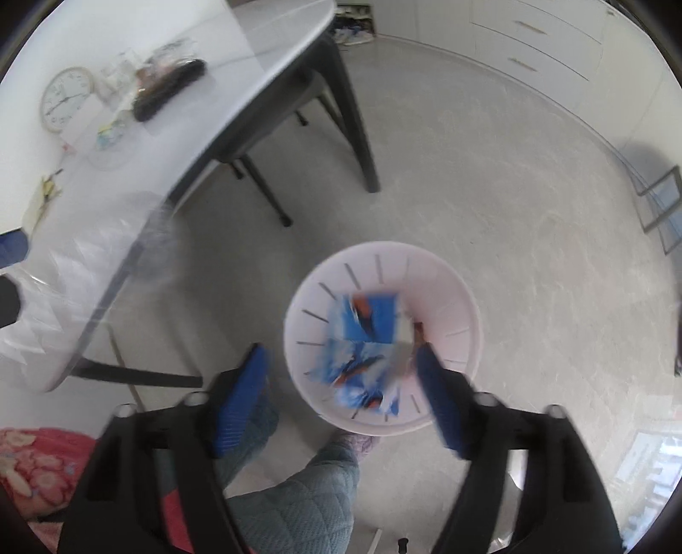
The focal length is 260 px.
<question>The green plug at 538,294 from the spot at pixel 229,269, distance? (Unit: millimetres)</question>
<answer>I can't find the green plug in this picture.</answer>
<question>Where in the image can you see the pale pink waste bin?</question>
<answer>451,293</answer>
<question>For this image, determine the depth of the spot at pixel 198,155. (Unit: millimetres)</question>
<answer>It's about 164 millimeters away.</answer>
